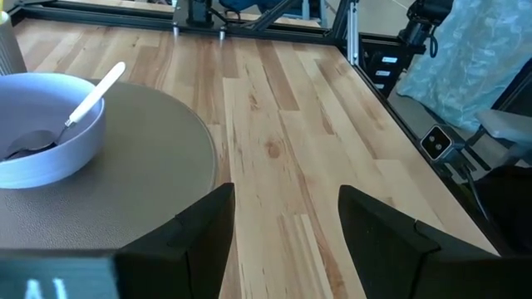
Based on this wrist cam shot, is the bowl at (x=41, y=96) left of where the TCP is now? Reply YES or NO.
YES
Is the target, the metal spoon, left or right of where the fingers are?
left
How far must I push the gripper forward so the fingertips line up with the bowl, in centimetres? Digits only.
23
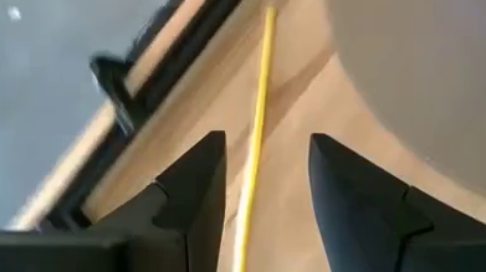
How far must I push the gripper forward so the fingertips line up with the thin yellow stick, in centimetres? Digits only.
21
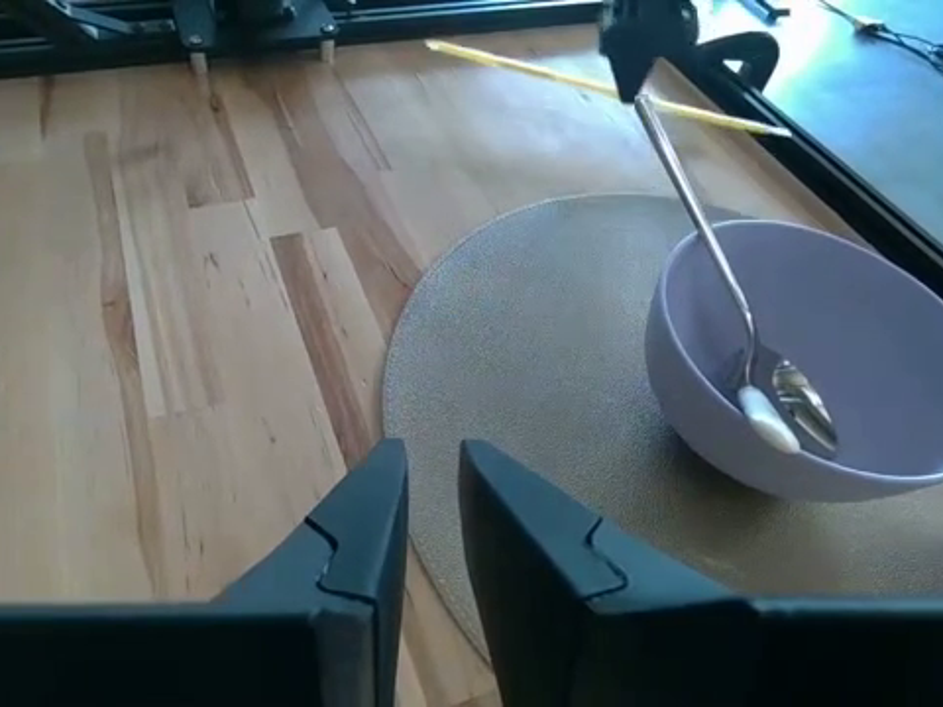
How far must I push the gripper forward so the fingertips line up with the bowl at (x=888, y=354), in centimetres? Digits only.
20
